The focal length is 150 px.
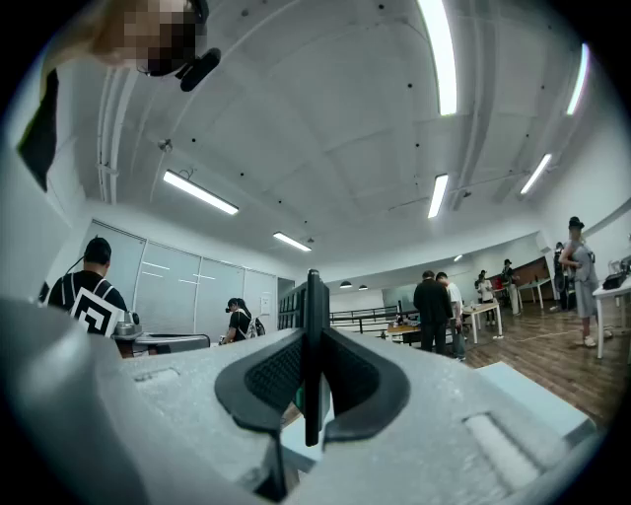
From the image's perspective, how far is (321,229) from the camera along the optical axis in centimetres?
451.5

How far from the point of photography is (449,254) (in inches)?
122.57

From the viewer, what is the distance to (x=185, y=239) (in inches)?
91.74

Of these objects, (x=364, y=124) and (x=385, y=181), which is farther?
(x=385, y=181)

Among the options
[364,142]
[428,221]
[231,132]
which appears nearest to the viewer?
[231,132]

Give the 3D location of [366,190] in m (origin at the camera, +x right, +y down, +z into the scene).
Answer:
(1.078, -1.398, 3.077)

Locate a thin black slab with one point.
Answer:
(311,344)

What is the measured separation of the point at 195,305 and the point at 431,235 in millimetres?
5666

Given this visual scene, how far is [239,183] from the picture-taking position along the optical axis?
256.0 centimetres

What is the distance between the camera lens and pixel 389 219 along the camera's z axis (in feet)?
13.275

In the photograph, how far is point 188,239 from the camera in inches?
93.64

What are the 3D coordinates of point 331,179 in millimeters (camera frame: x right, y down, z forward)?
(278, -1479, 2755)

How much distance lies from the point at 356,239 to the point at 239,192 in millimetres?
3458

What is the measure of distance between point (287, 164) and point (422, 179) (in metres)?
2.785

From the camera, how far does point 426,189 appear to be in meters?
2.877

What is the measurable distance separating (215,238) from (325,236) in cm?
324.4

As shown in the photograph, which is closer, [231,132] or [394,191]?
[231,132]

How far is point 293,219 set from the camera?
3.798 m
